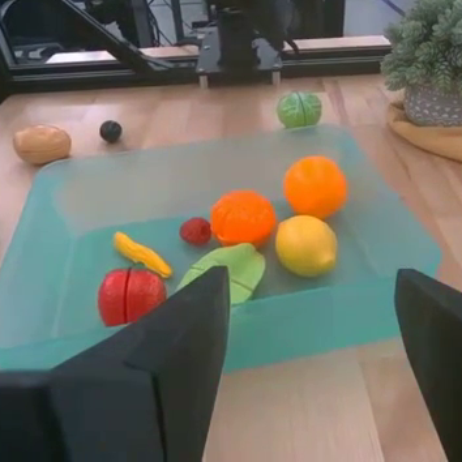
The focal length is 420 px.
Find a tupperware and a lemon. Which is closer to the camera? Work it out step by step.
Tupperware: pixel (26, 273), depth ≈ 26.2 cm
Lemon: pixel (307, 246), depth ≈ 29.7 cm
Comparison: 26.2 < 29.7
Closer to the camera: tupperware
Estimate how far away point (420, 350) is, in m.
0.091
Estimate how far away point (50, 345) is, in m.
0.204
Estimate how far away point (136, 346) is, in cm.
6.5
